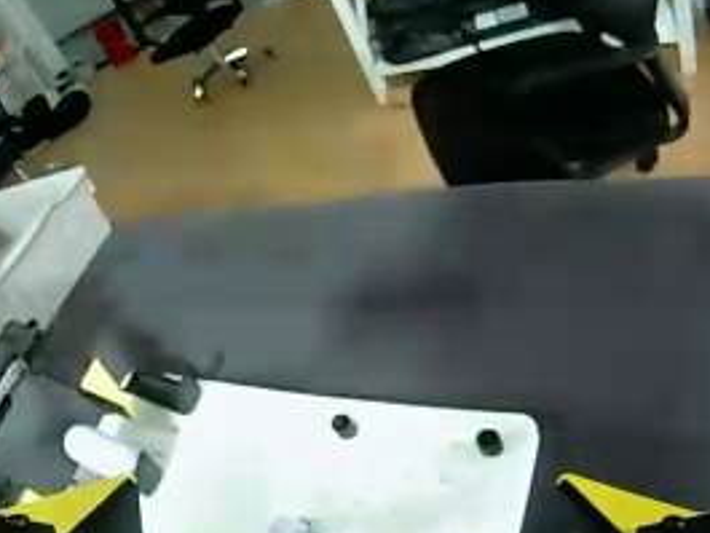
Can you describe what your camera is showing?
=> Yellow and black gripper fingers reach over a dark grey table holding a white board with small dark objects on it and a white bin to the left, with black office chairs on a wooden-looking floor beyond.
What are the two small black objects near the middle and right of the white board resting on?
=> The two small black objects are on the white board.
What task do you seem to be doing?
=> Possibly handling small objects on a tabletop
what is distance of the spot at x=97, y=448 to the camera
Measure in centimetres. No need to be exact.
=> approximately 31cm
